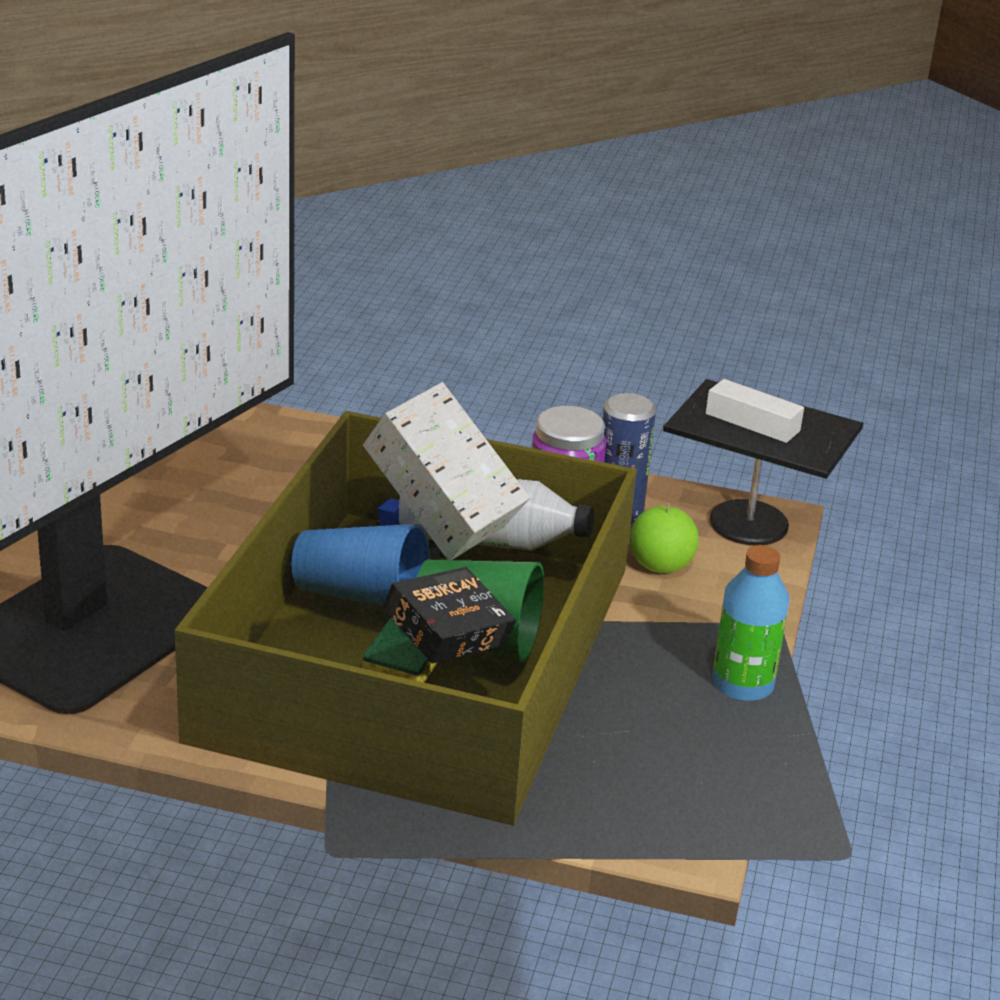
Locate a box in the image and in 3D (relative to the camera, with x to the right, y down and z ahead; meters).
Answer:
(449, 614), at (-0.043, 0.097, 1.586)

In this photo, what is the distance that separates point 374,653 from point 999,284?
2.798 m

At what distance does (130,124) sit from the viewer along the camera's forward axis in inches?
60.69

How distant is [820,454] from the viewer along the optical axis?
6.063 ft

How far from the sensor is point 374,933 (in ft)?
7.702

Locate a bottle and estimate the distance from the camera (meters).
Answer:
(751, 628), 1.662 meters

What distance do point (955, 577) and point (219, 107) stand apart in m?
1.858

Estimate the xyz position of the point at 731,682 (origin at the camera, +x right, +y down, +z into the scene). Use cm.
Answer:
(21.0, 16.6, 169.9)

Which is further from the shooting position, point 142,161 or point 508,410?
point 508,410

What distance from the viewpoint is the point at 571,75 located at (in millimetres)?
4570

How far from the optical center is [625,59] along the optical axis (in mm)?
4641

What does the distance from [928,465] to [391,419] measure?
1.958 metres

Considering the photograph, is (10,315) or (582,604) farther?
(582,604)

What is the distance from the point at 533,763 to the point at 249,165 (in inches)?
23.41

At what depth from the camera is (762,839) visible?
1.546 metres

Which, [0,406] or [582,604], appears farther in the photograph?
[582,604]

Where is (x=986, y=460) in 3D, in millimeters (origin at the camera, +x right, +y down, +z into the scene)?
(900, -73, 3459)

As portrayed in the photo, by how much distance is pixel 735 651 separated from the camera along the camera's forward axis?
1681mm

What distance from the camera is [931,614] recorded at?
302.1 centimetres
